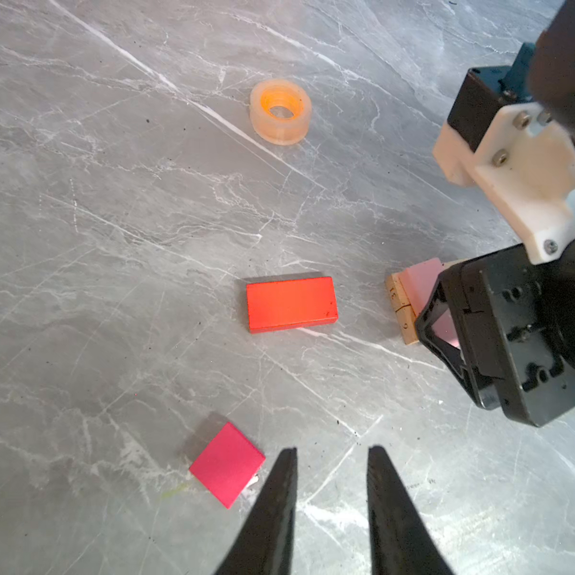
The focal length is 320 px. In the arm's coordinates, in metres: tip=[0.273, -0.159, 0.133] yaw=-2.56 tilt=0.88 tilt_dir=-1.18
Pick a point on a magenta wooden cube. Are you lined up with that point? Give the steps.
Magenta wooden cube: at (225, 463)
Going straight down, the gripper lands at: (287, 445)
Offset right in the picture ~ -0.035 m
Offset up in the picture ~ -0.007 m
Picture right, in the arm's axes = (cos(yaw), sin(yaw)) = (cos(-2.56), sin(-2.56)) = (-0.836, -0.549)
Picture up, in the arm's axes = (-sin(yaw), cos(yaw)) = (0.549, -0.836)
Move = offset right * picture right + offset up * picture up = -0.035 * (-0.836, -0.549) + (-0.007) * (0.549, -0.836) = (0.025, 0.025) m
Target = tip + move = (0.273, -0.159) + (0.025, 0.025) = (0.298, -0.134) m
Length of the move = sqrt(0.025**2 + 0.025**2) = 0.035 m
Lined up (within 0.02 m)? 0.035 >= 0.02, so no
